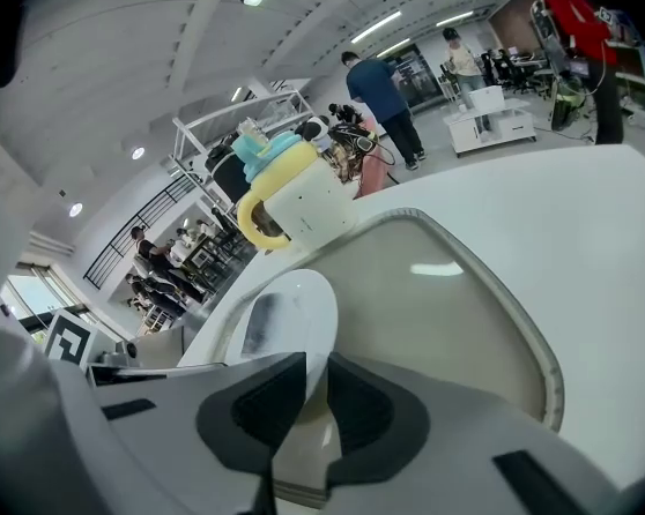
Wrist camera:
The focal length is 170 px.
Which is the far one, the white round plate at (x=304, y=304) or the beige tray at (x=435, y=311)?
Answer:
the white round plate
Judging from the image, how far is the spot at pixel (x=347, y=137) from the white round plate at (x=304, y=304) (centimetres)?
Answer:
around 165.1 cm
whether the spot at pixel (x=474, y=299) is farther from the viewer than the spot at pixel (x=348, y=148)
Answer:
no
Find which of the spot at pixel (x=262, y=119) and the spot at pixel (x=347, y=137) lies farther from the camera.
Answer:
the spot at pixel (x=262, y=119)
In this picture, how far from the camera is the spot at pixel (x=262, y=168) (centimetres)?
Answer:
around 19.5 cm
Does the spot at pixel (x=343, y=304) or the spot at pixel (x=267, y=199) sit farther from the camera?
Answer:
the spot at pixel (x=267, y=199)
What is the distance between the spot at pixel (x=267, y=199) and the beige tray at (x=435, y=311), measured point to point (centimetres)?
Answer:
around 23.0 cm
